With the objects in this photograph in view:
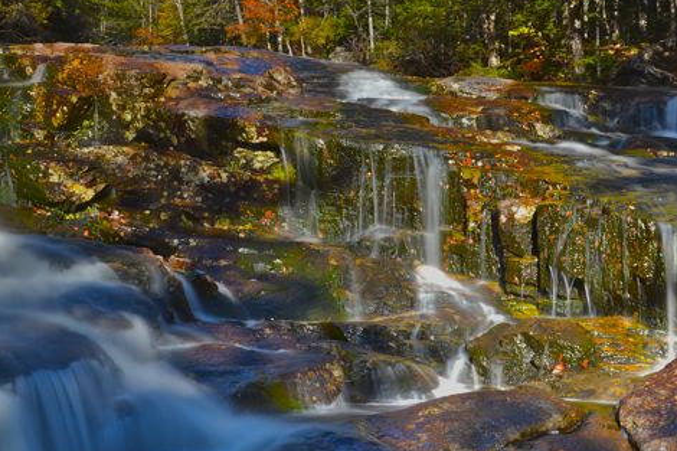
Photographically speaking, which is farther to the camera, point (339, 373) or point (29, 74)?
point (29, 74)

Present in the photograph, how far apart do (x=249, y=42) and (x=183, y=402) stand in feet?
105

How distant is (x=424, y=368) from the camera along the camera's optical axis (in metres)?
8.28

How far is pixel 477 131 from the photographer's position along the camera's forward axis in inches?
532

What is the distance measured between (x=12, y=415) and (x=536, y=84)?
1333 centimetres

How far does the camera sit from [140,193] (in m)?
11.4

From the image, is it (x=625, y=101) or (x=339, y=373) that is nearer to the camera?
(x=339, y=373)

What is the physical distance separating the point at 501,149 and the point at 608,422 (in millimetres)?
6357

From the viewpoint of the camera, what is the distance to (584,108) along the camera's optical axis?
1586 centimetres

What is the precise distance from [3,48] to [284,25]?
21153 mm

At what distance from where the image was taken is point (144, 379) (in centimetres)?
719

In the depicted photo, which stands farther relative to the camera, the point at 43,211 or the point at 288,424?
the point at 43,211

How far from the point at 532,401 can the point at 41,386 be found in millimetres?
3793

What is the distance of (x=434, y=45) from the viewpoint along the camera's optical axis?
25.6 metres

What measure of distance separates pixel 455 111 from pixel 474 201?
12.9 feet

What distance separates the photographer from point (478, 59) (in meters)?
24.7

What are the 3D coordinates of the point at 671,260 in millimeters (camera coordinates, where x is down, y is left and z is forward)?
(390, -3735, 9765)

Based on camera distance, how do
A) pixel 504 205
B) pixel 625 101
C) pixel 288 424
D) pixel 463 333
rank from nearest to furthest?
pixel 288 424, pixel 463 333, pixel 504 205, pixel 625 101

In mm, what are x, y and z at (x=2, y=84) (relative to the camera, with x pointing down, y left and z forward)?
(-2172, 5180, 12818)

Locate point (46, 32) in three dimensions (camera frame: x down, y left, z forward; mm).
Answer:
(-5272, 7979, 22831)

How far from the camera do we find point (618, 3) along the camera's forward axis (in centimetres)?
2933

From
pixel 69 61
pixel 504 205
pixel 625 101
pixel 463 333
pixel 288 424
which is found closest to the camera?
pixel 288 424

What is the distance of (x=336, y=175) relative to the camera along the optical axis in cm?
1181
